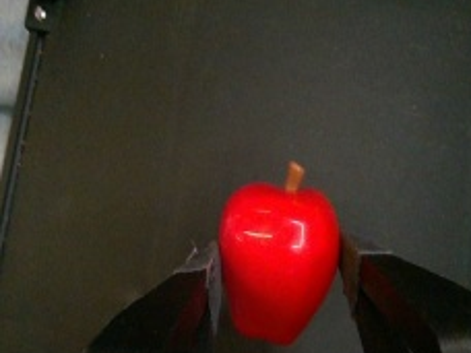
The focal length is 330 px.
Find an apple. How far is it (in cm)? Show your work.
Position in the image: (279, 248)
Edge pixels: (222, 253), (337, 253)
Apparent size = 337 − 222 = 115 px
Physical size ≈ 4.6 cm
Distance from the camera = focal length × physical size / apparent size = 330 × 4.6 / 115 = 13.2 cm
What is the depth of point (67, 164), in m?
0.26
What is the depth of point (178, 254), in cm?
24.6
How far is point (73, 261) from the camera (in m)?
0.25
